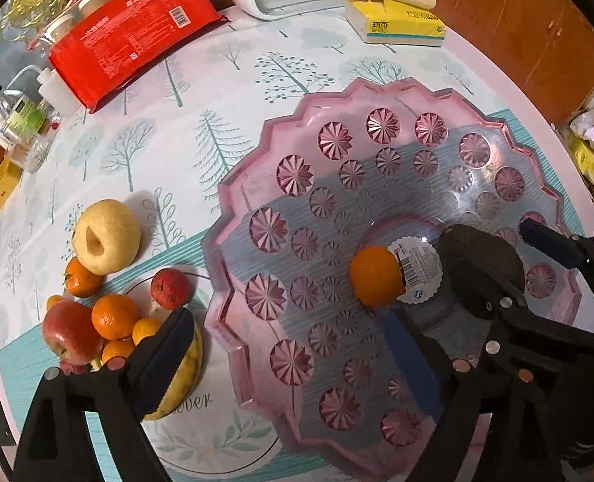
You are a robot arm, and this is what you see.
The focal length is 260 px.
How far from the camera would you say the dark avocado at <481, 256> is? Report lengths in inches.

Approx. 4.8 inches.

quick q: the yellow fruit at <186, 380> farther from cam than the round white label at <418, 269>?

No.

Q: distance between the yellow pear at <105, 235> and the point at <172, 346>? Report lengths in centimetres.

Approx. 14.8 centimetres.

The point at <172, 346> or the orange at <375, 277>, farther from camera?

The orange at <375, 277>.

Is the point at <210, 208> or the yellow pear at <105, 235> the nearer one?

The yellow pear at <105, 235>.

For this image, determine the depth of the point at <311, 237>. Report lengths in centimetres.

Approx. 18.5 centimetres.

